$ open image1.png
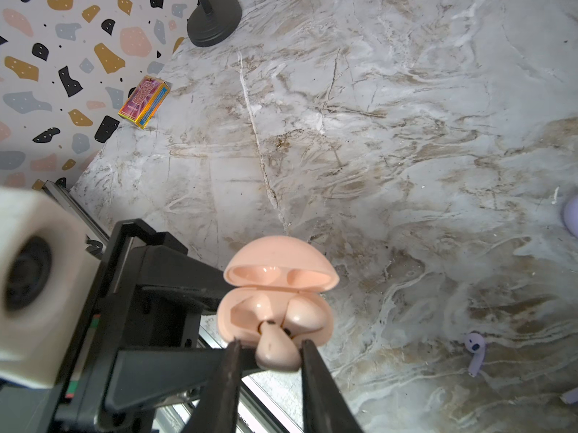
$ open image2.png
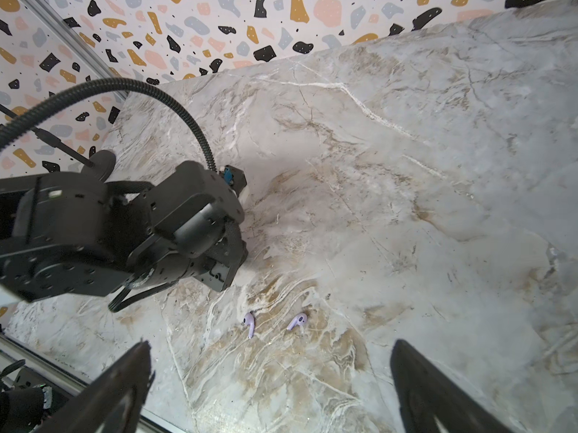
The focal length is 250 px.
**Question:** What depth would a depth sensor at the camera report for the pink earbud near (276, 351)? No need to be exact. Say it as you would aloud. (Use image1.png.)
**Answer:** nine centimetres

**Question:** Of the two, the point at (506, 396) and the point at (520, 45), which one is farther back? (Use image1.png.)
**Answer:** the point at (520, 45)

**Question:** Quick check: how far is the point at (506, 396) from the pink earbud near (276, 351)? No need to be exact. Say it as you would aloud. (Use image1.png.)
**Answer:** twenty-four centimetres

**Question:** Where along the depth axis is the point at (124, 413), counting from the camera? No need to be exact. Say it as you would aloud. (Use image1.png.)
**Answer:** ten centimetres

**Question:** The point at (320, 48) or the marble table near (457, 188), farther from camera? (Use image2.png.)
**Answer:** the point at (320, 48)

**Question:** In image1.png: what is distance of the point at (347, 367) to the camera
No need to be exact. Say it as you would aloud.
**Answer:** twenty-five centimetres

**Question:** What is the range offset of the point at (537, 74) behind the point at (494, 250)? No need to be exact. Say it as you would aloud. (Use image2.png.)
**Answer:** seven centimetres

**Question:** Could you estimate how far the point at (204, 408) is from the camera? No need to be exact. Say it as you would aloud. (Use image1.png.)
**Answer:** six centimetres

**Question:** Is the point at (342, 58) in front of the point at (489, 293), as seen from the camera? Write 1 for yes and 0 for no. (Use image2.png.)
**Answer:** 0

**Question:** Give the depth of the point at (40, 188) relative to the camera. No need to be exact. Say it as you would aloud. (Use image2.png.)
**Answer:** sixteen centimetres

